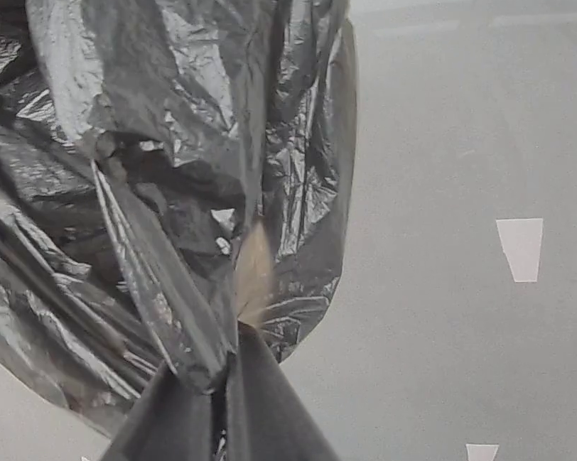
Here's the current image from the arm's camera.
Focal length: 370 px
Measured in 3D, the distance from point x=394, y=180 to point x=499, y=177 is 3.6 in.
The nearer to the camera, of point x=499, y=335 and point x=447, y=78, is point x=447, y=78.
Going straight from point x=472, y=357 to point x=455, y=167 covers 7.2 in.
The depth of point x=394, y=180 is 12.9 in.
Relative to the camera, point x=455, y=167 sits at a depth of 12.1 in.
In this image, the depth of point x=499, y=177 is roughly 11.8 in.
